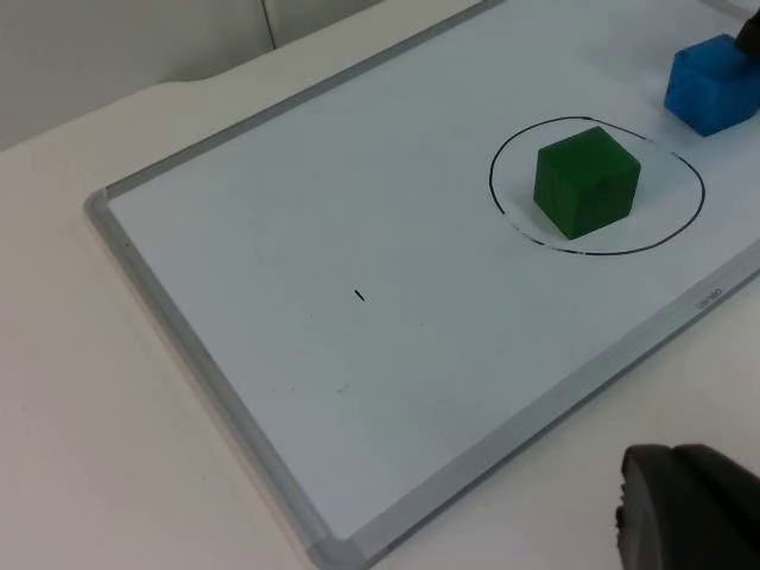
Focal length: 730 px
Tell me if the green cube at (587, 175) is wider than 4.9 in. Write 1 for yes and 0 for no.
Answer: 0
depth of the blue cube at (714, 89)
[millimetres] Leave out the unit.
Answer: 557
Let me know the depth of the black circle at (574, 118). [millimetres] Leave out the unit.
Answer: 604
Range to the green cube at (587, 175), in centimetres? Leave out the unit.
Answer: 48.6
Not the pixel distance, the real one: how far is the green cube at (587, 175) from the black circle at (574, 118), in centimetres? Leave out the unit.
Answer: 13.7
